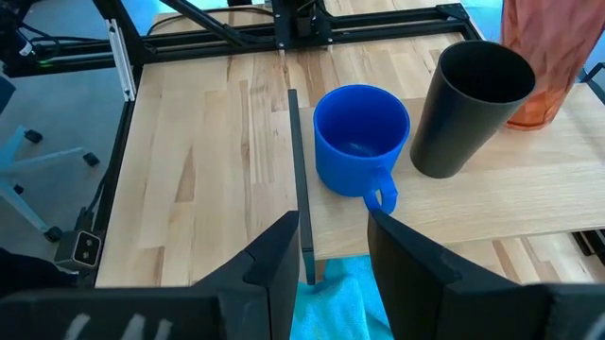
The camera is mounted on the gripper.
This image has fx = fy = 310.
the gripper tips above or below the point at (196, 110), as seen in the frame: Below
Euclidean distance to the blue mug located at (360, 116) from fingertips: 23cm
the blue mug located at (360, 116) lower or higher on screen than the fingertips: Higher
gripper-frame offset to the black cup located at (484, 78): Right by 15cm, up by 4cm, forward by 20cm
